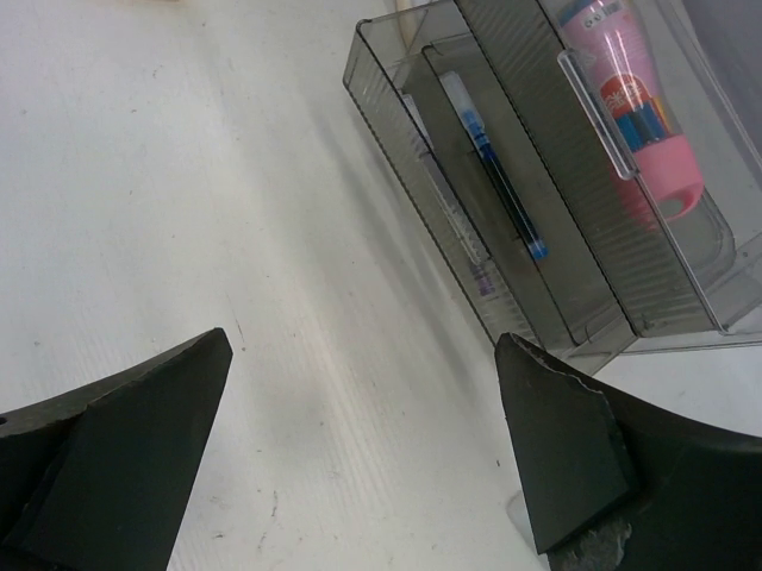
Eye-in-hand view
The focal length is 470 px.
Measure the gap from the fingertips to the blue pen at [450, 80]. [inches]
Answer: 9.8 inches
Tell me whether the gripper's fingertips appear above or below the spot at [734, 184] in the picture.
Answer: below
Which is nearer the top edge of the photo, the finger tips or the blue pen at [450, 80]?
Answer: the blue pen at [450, 80]
